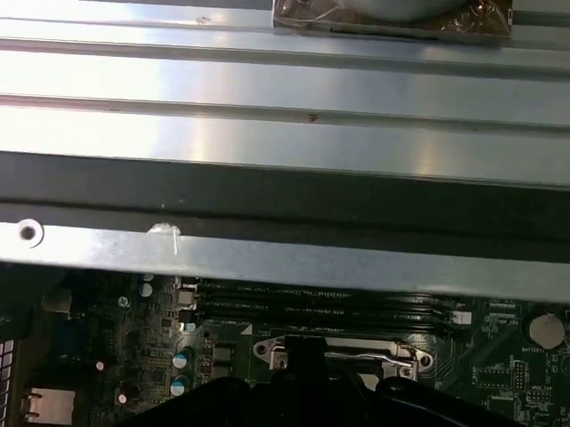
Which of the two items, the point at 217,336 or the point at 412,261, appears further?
the point at 217,336

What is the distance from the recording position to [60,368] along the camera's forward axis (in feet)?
0.640

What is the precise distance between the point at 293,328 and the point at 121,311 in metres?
0.102

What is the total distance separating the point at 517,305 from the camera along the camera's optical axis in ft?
0.675

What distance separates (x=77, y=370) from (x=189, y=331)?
0.219ft

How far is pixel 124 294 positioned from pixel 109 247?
0.553ft

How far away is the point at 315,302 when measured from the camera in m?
0.205

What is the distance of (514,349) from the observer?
204 mm

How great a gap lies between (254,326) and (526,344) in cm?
16.0

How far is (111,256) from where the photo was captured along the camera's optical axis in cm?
5.8

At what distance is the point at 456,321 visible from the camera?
0.190 m

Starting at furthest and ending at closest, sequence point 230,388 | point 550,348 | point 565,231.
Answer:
point 550,348 > point 230,388 > point 565,231

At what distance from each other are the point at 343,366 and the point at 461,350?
71 millimetres

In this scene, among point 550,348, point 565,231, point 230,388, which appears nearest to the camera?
point 565,231

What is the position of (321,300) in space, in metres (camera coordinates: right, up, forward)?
(0.021, -0.048, 0.205)

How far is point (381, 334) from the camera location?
20.3 centimetres

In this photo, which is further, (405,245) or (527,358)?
(527,358)

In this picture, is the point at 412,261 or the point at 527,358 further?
the point at 527,358

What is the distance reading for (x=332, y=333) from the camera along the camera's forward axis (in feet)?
0.669

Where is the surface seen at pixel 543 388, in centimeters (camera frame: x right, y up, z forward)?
(15.0, -9.9, 20.2)

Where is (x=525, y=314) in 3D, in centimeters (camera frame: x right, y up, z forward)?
(14.2, -5.7, 20.5)

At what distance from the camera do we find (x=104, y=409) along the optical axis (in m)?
0.203

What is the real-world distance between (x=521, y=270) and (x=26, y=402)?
0.222m
